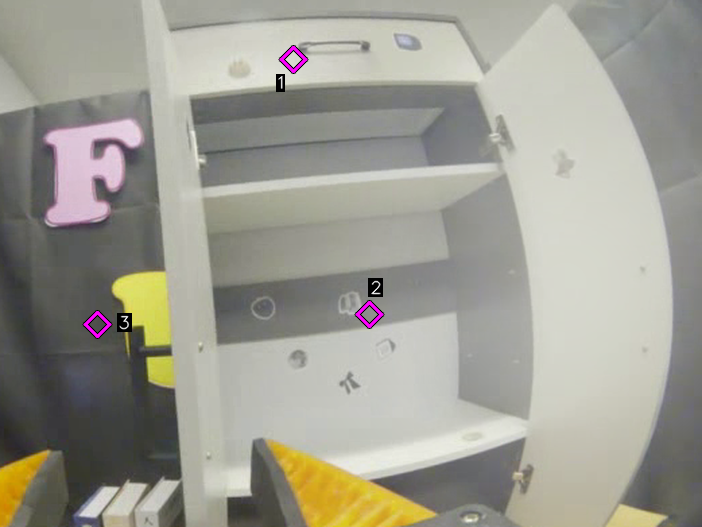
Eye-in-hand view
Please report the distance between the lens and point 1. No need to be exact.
~24 in.
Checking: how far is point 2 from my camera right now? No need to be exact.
~34 in.
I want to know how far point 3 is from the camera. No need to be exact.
~36 in.
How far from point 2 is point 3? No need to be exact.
~25 in.
